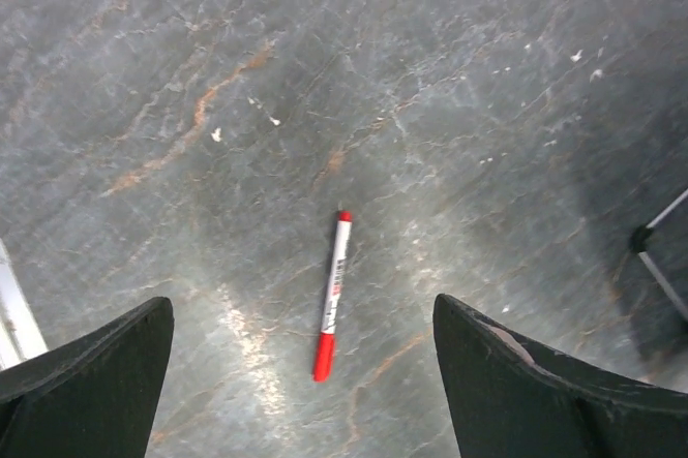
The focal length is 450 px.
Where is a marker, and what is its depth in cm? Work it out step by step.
Location: (344, 226)
Opposite edges: (320, 380), (348, 212)
Span in the image = √((348 − 320)² + (380 − 212)²) = 170 px
Actual span ≈ 14.2 cm
Distance = focal length × actual span / span in the image = 450 × 14.2 / 170 = 37.6 cm
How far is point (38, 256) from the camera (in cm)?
34.4
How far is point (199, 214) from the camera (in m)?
0.355
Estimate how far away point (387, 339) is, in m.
0.383
